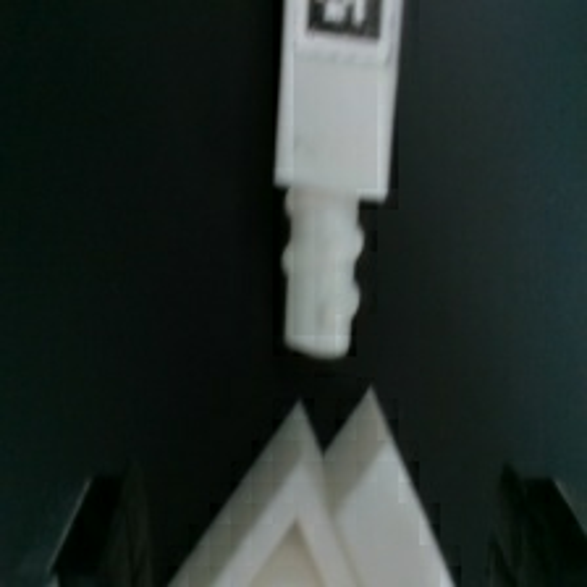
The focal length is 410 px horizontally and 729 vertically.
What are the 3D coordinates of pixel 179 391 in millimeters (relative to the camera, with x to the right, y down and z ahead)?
(-41, 20, 144)

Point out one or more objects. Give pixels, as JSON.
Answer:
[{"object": "loose leg", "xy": [328, 145]}]

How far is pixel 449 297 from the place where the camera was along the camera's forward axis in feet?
0.469

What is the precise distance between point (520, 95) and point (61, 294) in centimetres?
15.9

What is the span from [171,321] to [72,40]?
2.41 inches

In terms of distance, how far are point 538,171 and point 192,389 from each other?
0.411ft

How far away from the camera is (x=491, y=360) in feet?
0.473

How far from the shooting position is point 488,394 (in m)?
0.145

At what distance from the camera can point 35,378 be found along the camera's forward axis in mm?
143

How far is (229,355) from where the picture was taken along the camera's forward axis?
0.143 metres

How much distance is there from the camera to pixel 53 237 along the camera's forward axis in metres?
0.141

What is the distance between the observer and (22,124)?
5.44 inches

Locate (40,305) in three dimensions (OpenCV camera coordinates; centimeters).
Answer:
(-8.8, 0.3, 14.2)

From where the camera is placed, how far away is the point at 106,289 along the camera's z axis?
14.2 cm

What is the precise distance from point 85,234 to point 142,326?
0.026 metres
